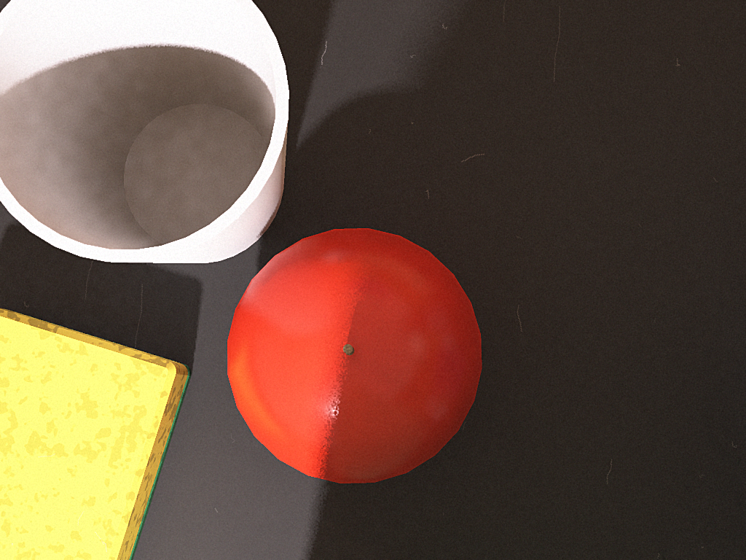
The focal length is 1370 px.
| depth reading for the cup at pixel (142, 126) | 0.43 m. |
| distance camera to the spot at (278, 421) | 0.37 m. |
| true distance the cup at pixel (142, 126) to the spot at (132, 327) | 0.06 m. |
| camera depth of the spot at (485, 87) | 0.44 m. |
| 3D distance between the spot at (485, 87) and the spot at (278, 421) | 0.13 m. |
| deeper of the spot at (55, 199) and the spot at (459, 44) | The spot at (459, 44). |
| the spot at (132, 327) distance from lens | 0.43 m. |
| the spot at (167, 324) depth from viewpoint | 0.43 m. |
